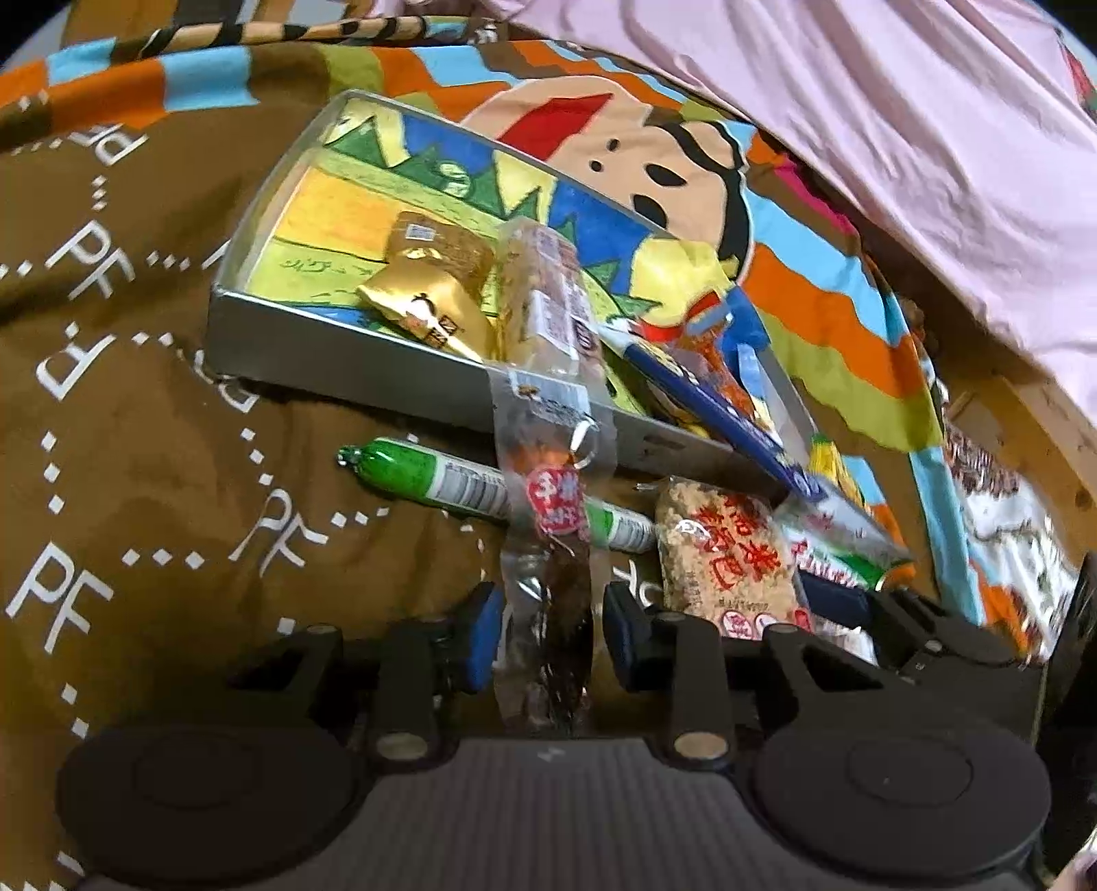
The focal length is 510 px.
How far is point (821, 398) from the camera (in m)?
0.429
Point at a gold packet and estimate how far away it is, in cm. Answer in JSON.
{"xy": [417, 295], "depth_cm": 19.6}
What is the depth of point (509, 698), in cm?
13.5
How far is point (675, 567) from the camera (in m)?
0.205
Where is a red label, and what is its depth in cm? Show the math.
Position in the image: (554, 490)
Edge pixels: (551, 467), (559, 534)
Apparent size = sqrt((559 - 551)^2 + (534 - 467)^2) = 67 px
True size ≈ 2.1 cm
Distance from the camera = focal length * true size / apparent size = 510 * 2.1 / 67 = 16.0 cm
